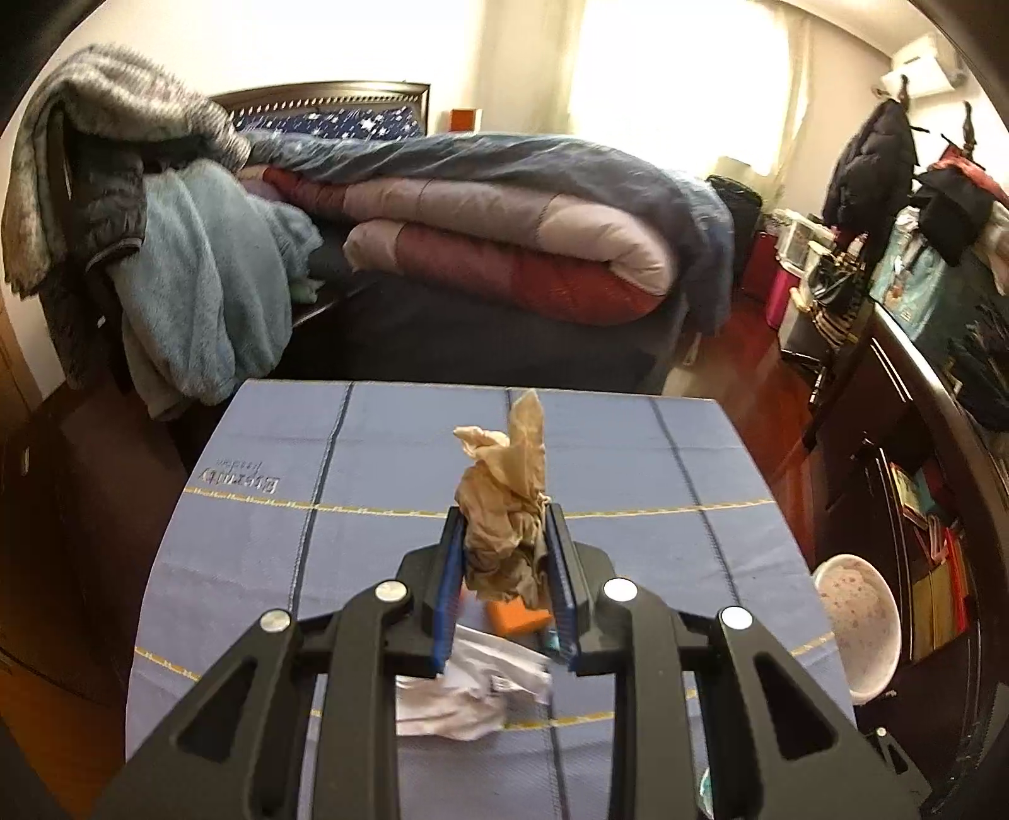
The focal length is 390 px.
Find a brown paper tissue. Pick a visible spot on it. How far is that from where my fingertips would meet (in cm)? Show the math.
Where the fingertips would meet: at (504, 520), depth ≈ 13.1 cm
Brown paper tissue: at (499, 496), depth ≈ 10.7 cm
Ahead = object depth - fingertip depth = 10.7 - 13.1 = -2.4 cm
Right of the fingertips ≈ -0.1 cm
Down from the fingertips ≈ -1.3 cm
Straight-line distance = sqrt(ahead^2 + right^2 + down^2) = sqrt((-2.4)^2 + (-0.1)^2 + (-1.3)^2) = 2.7 cm
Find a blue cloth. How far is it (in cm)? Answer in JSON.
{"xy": [681, 206], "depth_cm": 38.6}
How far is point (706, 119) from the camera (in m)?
1.86
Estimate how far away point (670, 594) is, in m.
0.25
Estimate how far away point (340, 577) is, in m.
0.24
